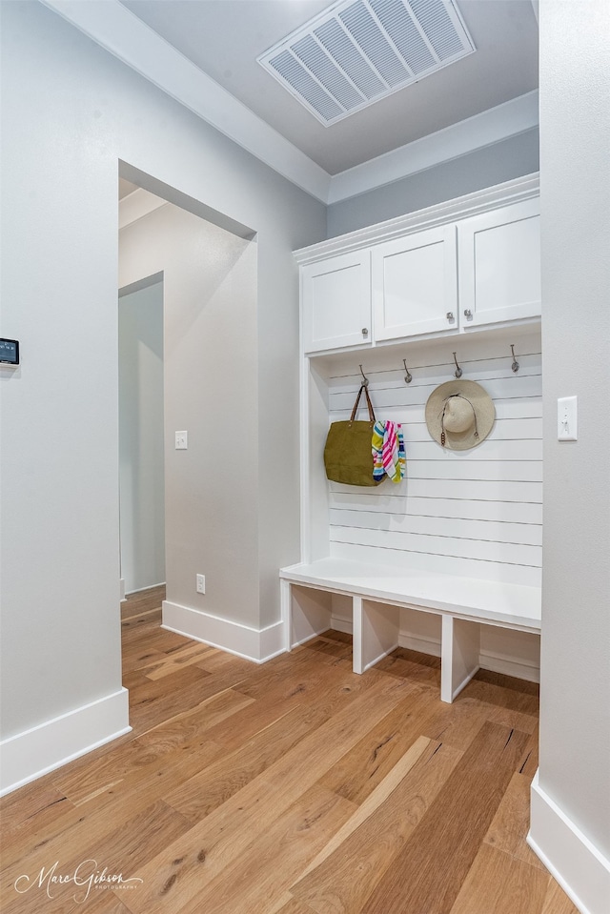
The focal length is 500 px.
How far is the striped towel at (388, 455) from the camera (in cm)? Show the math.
Endpoints: (391, 421), (394, 483)
Physical span ≈ 33.4 cm
Apparent span = sqrt((394 - 391)^2 + (483 - 421)^2) = 62 px
Depth = focal length * physical span / apparent span = 500 * 33.4 / 62 = 269.4 cm
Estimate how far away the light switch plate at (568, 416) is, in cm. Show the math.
Endpoints: (567, 396), (567, 441)
Physical span ≈ 11.3 cm
Apparent span = 441 - 396 = 45 px
Depth = focal length * physical span / apparent span = 500 * 11.3 / 45 = 125.6 cm
